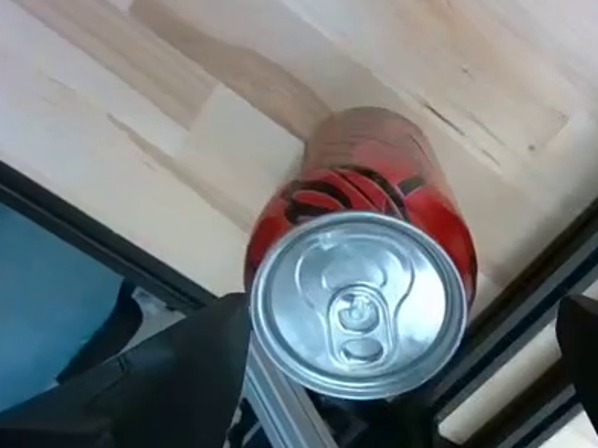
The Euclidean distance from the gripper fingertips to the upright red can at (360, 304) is 1.9 cm.
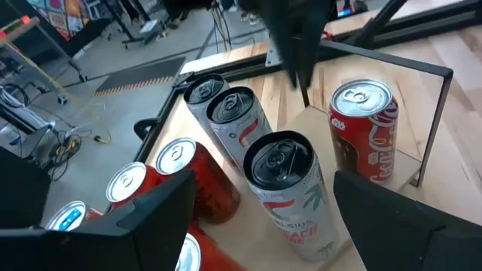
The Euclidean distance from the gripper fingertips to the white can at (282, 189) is 6.3 cm.
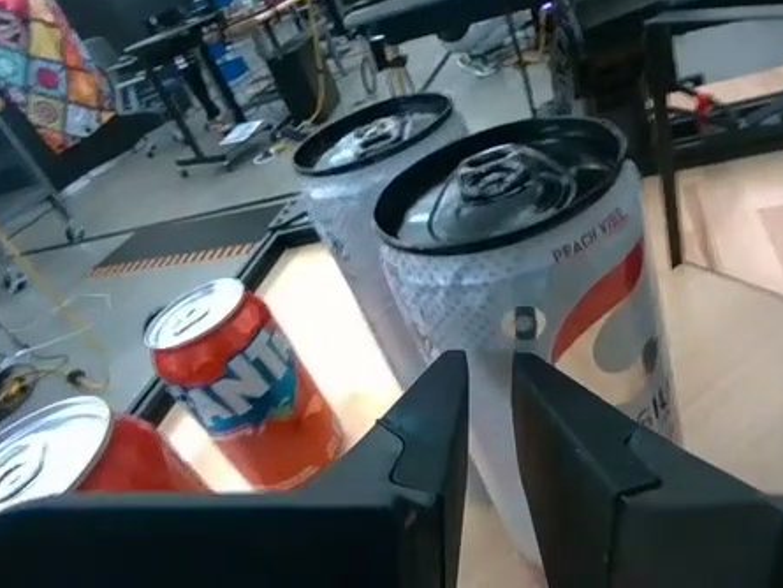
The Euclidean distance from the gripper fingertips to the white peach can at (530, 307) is 1.5 cm.
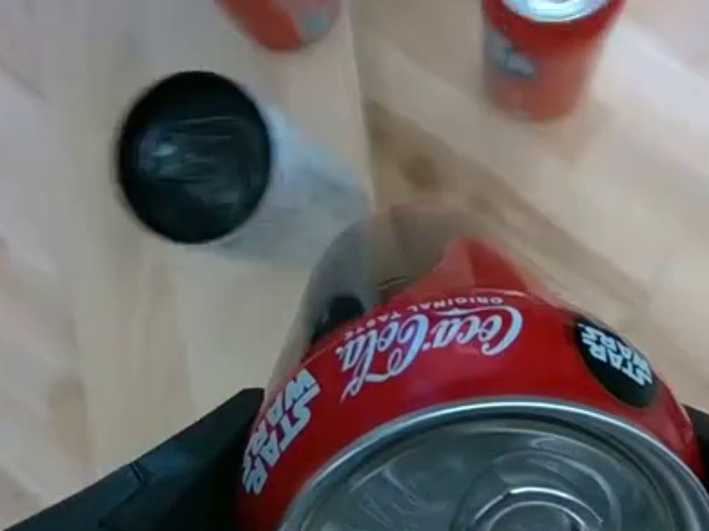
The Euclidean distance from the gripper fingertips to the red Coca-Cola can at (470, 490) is 4.3 cm.
